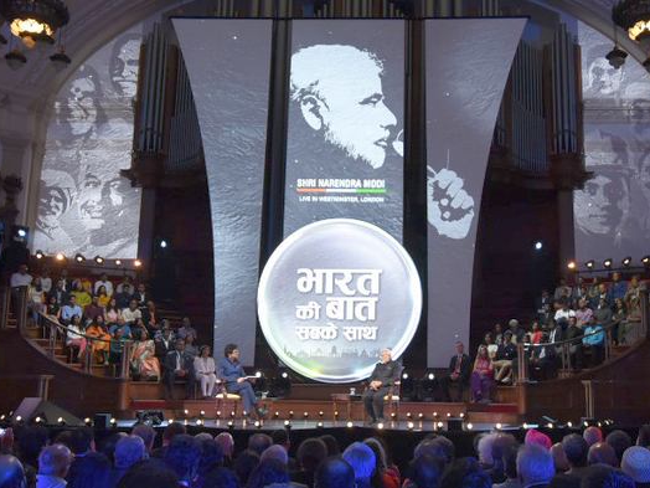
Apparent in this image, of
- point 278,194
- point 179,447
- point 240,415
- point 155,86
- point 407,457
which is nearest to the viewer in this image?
point 179,447

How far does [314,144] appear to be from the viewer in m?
14.6

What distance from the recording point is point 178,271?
57.7 feet

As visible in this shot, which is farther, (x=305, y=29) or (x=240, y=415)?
(x=305, y=29)

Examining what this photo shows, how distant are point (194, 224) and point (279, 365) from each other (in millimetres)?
5272

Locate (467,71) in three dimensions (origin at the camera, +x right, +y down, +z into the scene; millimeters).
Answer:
(2461, -2987, 14773)

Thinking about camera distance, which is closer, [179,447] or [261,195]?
[179,447]

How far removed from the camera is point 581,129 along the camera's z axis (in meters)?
17.3

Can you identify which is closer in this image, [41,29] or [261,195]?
[41,29]

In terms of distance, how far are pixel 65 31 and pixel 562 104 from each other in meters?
10.1

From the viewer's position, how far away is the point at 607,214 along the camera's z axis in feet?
57.0

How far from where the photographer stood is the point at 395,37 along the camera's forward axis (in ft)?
48.6

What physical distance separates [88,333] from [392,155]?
5729mm

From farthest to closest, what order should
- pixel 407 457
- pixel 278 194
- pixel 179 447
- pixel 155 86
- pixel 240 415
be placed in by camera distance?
pixel 155 86 > pixel 278 194 > pixel 240 415 > pixel 407 457 > pixel 179 447

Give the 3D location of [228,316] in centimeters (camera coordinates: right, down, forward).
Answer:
(-159, 119, 1422)

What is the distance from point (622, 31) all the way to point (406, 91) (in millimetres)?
5534

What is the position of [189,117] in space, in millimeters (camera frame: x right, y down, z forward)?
(-2725, -2540, 17231)

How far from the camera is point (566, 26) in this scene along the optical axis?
17761 millimetres

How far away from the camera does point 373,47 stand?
1482 centimetres

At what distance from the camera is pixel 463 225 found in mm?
14206

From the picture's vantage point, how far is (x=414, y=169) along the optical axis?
1445 centimetres

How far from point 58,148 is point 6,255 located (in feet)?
13.9

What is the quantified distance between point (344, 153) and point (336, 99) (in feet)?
3.16
